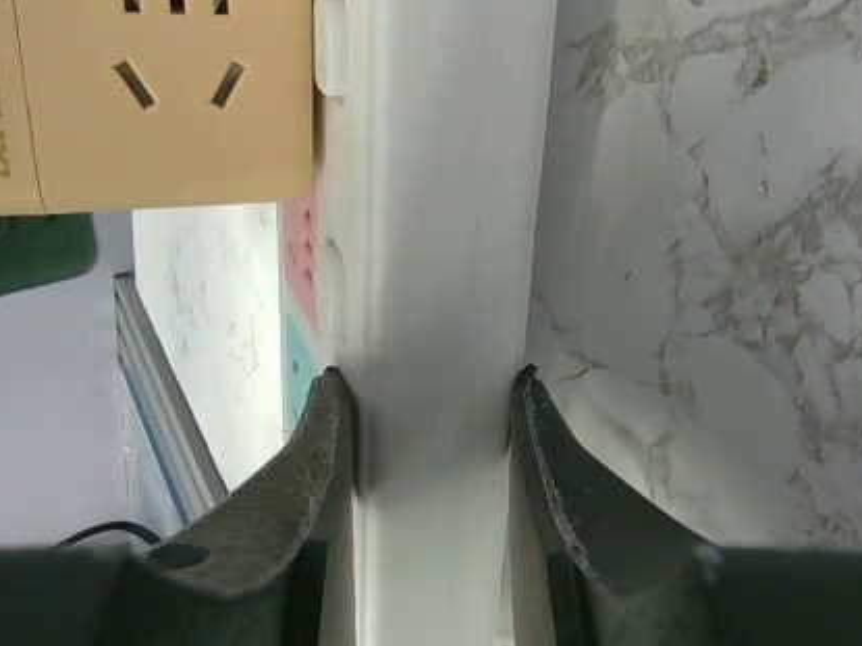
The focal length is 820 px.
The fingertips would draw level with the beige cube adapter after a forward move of 2.3 cm.
